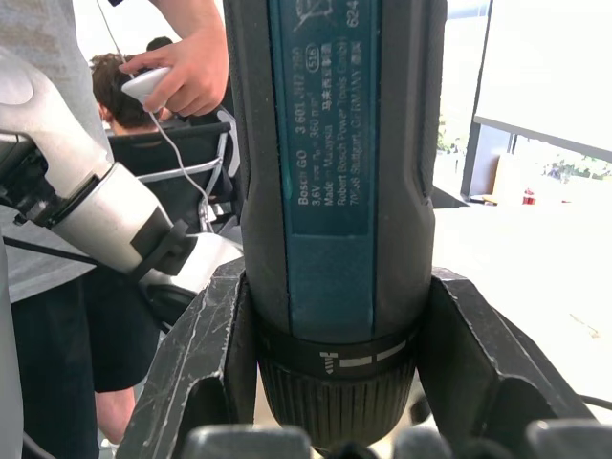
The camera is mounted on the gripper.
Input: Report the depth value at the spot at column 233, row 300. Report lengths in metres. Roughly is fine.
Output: 0.07
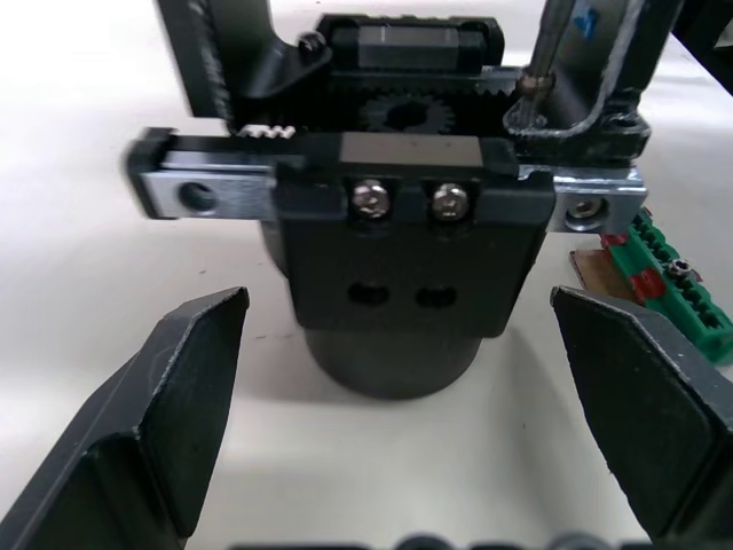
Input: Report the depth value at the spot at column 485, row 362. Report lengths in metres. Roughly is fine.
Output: 0.11
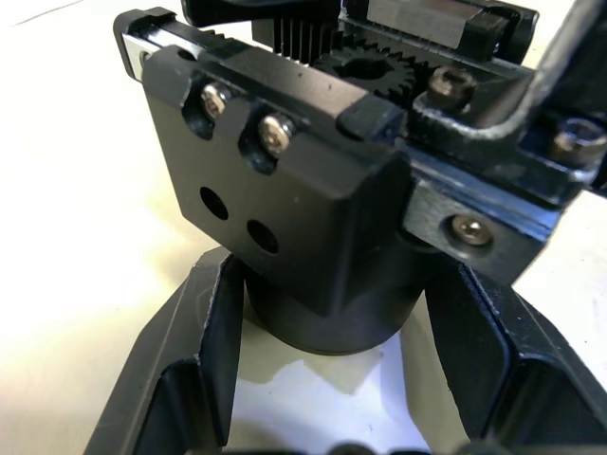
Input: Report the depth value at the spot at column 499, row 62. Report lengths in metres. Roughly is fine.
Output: 0.06
